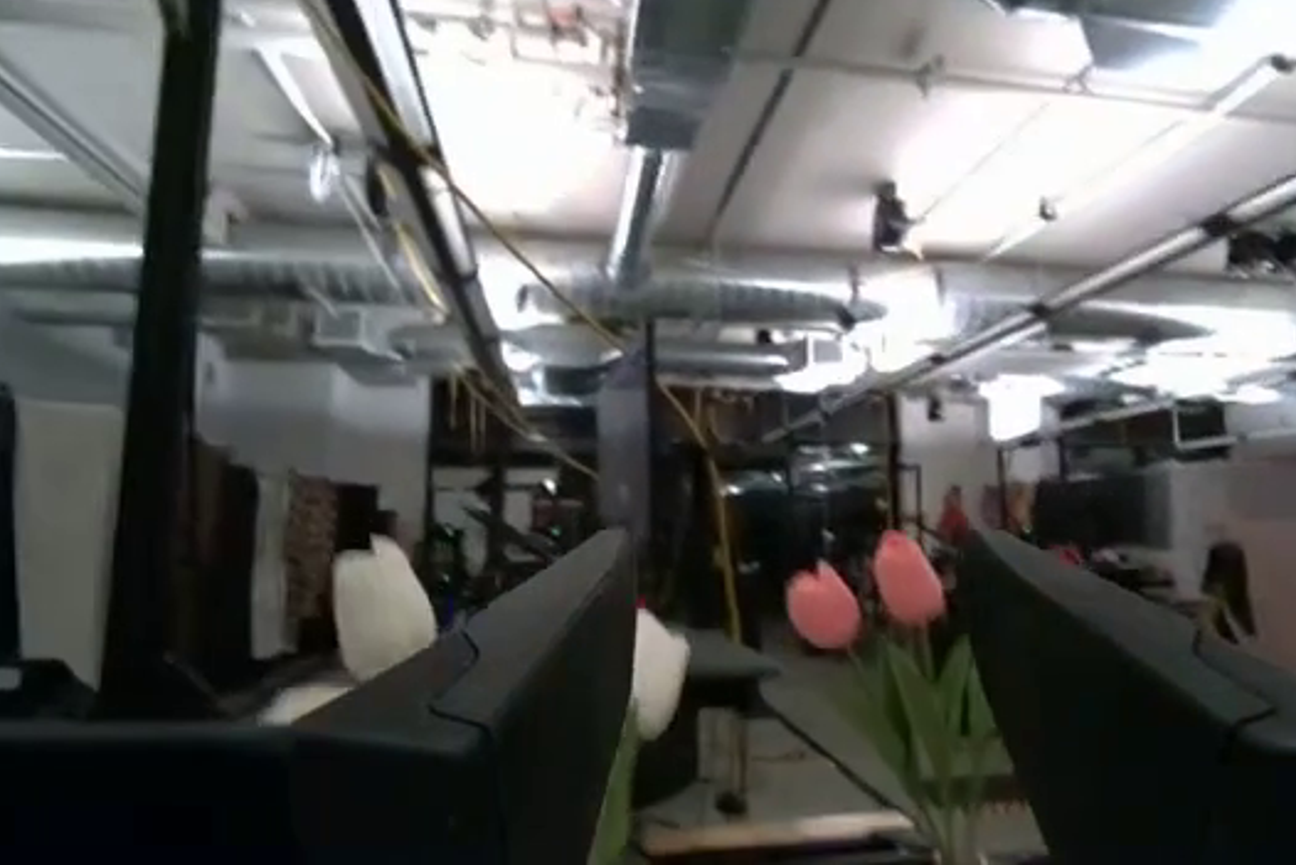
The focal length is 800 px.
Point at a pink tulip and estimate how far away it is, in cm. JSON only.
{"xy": [819, 602], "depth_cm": 45.4}
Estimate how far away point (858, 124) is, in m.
3.979
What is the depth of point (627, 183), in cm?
406.9
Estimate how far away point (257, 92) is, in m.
3.517
